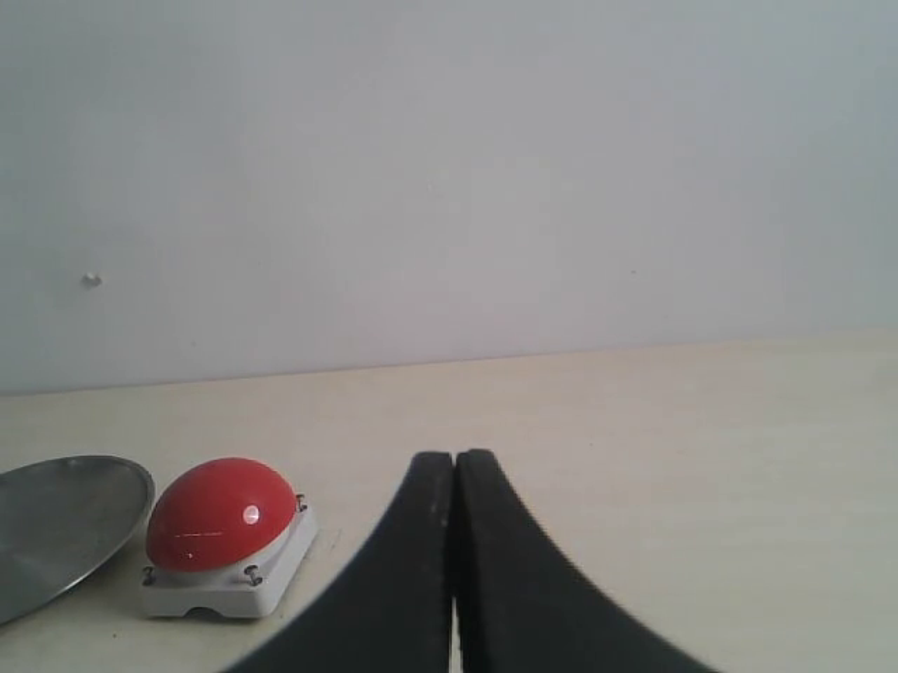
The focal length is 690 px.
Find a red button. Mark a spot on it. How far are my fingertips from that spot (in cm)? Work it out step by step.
Where the fingertips would meet: at (455, 503), depth ≈ 12.0 cm
Red button: at (222, 512), depth ≈ 41.0 cm
Ahead = object depth - fingertip depth = 41.0 - 12.0 = 29.0 cm
Right of the fingertips ≈ -13.4 cm
Down from the fingertips ≈ 8.6 cm
Total distance = sqrt(ahead^2 + right^2 + down^2) = sqrt(29.0^2 + (-13.4)^2 + 8.6^2) = 33.1 cm
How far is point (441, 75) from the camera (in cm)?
60.8
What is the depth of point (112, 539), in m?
0.48
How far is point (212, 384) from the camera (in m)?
0.74
